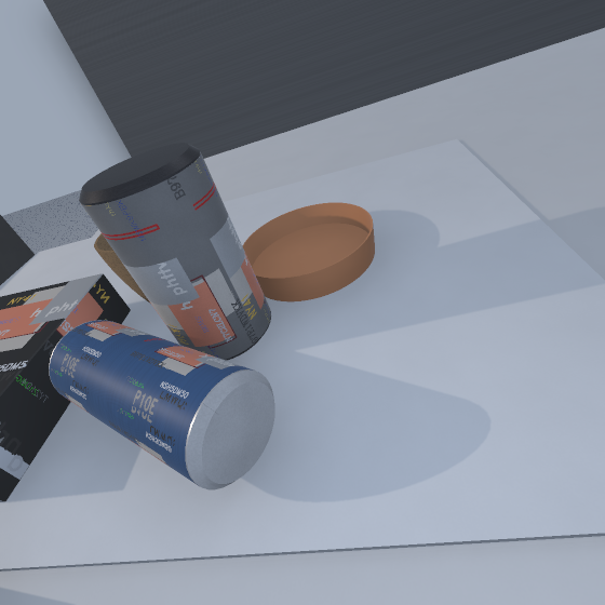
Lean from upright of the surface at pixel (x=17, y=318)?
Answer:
About 90 deg
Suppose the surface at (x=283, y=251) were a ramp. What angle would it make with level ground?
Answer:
About 0 deg
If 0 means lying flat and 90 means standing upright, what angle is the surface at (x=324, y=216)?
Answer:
About 85 deg
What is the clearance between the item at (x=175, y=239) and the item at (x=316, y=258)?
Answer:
About 0.5 centimetres
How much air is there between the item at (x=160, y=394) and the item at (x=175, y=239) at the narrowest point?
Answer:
About 0.8 centimetres
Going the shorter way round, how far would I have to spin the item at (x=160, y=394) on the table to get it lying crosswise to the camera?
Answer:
About 32 deg
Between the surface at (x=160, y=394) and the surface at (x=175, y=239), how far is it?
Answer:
About 7.6 centimetres
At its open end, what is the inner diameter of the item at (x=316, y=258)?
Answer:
About 10.7 centimetres
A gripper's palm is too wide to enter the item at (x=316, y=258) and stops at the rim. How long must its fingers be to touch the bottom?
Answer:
About 1.9 centimetres
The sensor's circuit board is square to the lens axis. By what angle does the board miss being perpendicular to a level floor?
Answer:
About 37 deg
